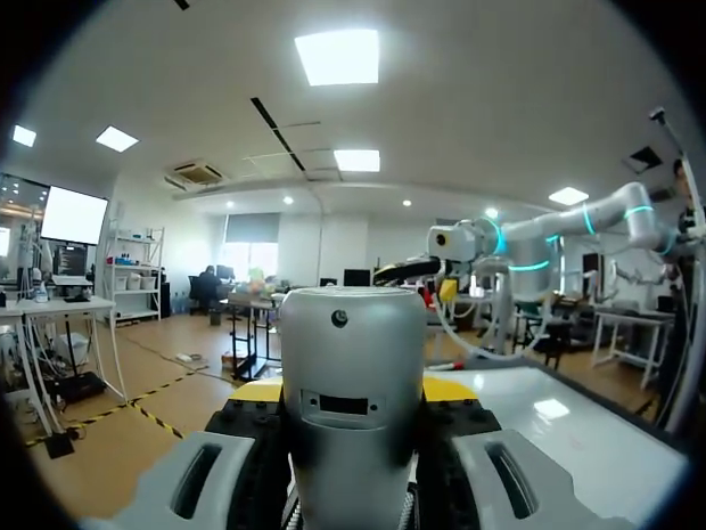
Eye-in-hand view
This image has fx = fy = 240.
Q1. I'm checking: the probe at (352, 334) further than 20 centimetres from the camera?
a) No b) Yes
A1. a) No

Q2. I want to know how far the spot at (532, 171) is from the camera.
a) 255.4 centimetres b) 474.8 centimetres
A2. a) 255.4 centimetres

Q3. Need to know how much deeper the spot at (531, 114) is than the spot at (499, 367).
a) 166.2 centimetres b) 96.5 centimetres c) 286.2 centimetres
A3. b) 96.5 centimetres

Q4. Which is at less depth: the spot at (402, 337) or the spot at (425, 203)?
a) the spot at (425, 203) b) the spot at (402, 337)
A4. b) the spot at (402, 337)

